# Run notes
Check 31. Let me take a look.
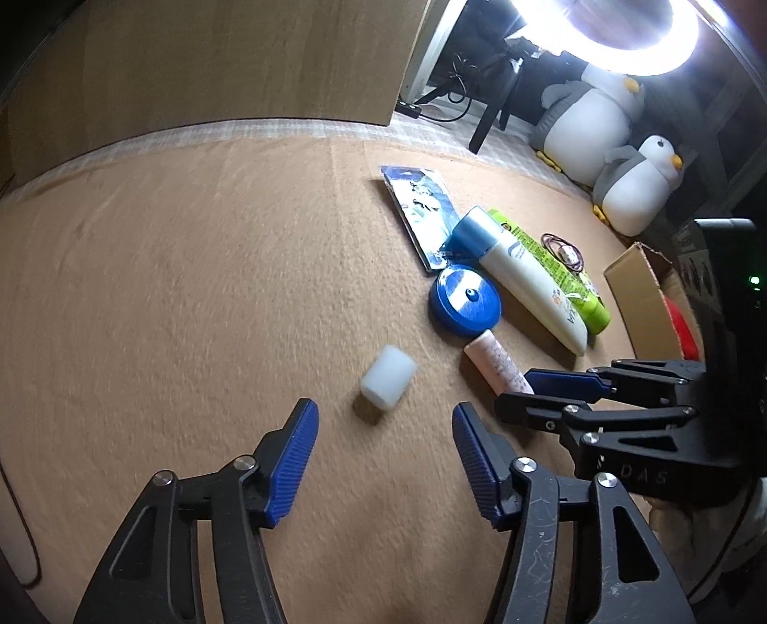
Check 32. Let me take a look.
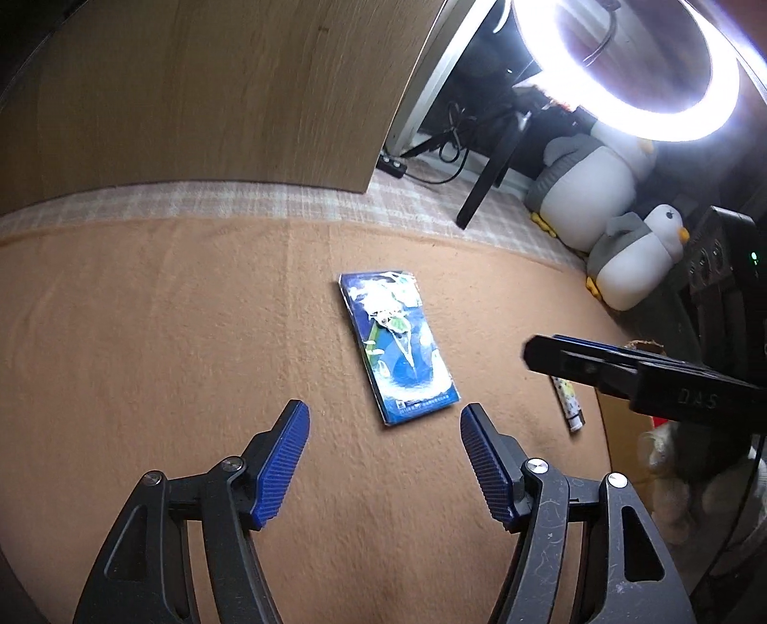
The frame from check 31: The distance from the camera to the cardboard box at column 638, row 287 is 25 cm.
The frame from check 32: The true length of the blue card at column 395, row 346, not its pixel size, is 11 cm.
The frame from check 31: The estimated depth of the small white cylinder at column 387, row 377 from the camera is 15 cm.
